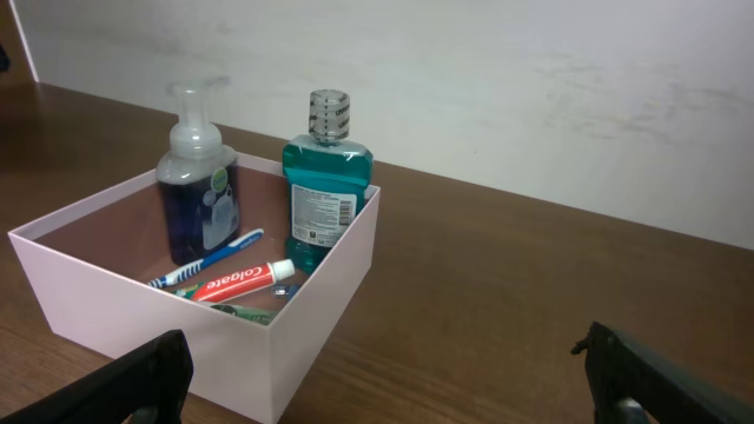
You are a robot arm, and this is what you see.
(1) Tell me how far the end effector's fingertips are from the red-and-white toothpaste tube.
1: 27.1 cm
2: 49.0 cm
Solution: 1
(2) What distance lies between the blue toothbrush and the tips of the gripper?
1: 19.1 cm
2: 31.2 cm
Solution: 2
(3) How far does the arm still need to advance before the fingertips are even with the teal mouthwash bottle @ 325,160?
1: 10.7 cm
2: 5.0 cm
3: 23.2 cm
Solution: 3
